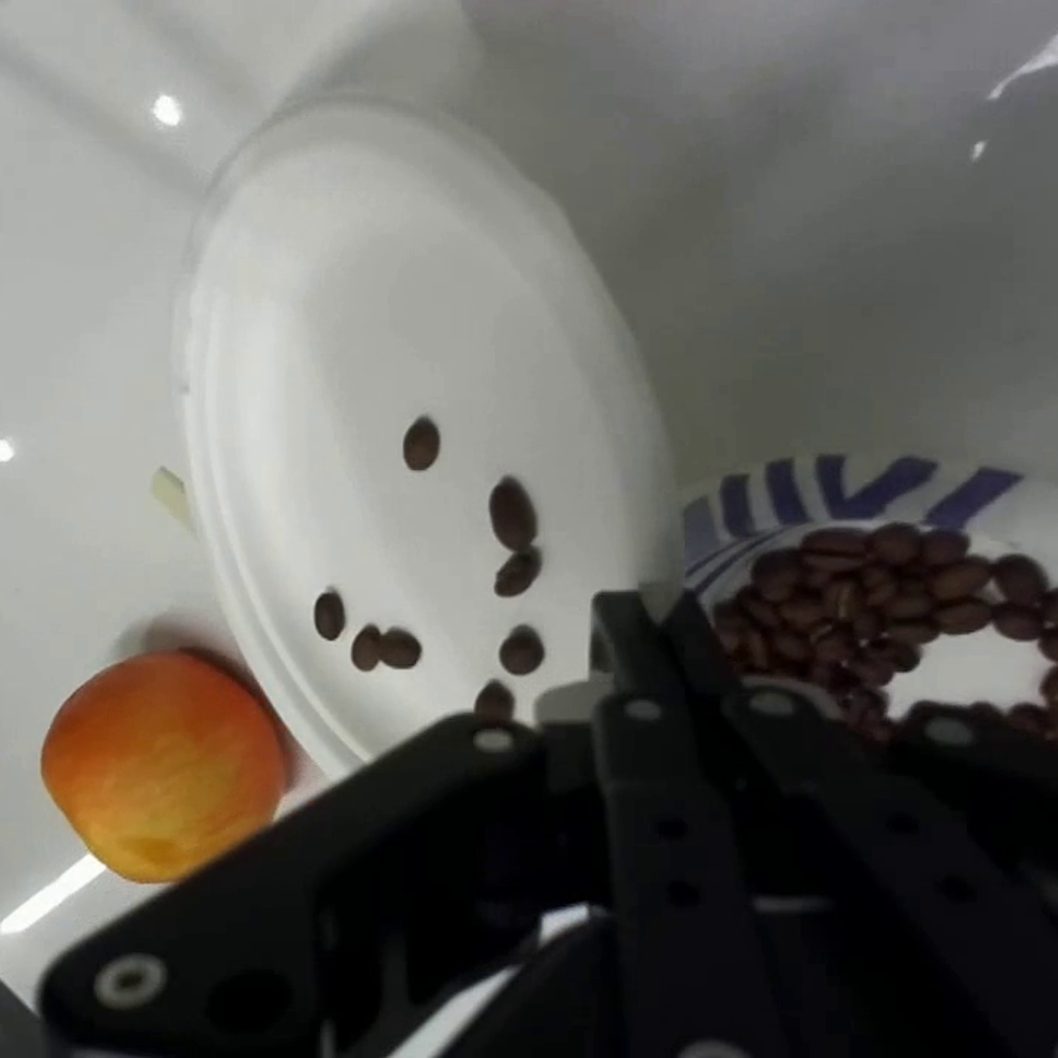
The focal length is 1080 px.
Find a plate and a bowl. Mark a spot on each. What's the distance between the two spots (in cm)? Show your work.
Plate: pixel (393, 338), depth ≈ 20.3 cm
Bowl: pixel (972, 670), depth ≈ 20.3 cm
Gap in the image plane ≈ 12.6 cm
Depth gap = 20.3 − 20.3 = 0.0 cm
Distance = √(gap in the image plane² + depth gap²) = √(12.6² + 0.0²) = 12.6 cm
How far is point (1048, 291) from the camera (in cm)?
17.9
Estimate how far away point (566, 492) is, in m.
0.189
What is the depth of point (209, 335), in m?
0.219
